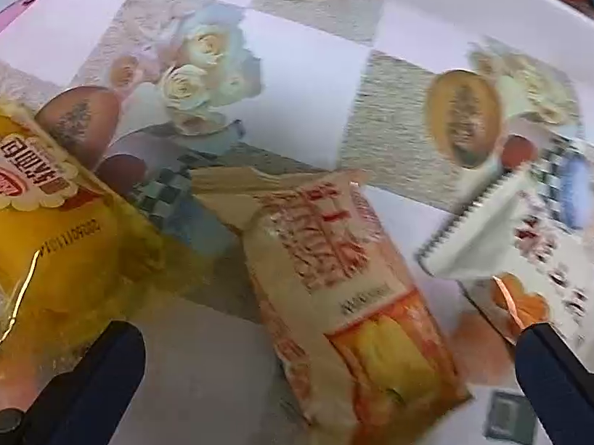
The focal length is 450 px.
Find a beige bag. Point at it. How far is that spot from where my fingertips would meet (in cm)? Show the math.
Where the fingertips would meet: pixel (326, 316), depth ≈ 13.1 cm
Beige bag: pixel (351, 319), depth ≈ 11.5 cm
Forward = object depth − fingertip depth = 11.5 − 13.1 = -1.6 cm
Right of the fingertips ≈ 0.7 cm
Down from the fingertips ≈ -0.4 cm
Total distance = √(forward² + right² + down²) = √((-1.6)² + 0.7² + (-0.4)²) = 1.8 cm
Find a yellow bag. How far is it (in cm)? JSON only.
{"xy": [39, 210], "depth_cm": 10.2}
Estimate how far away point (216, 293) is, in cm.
14.8
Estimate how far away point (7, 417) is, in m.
0.062
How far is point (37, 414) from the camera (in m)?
0.065
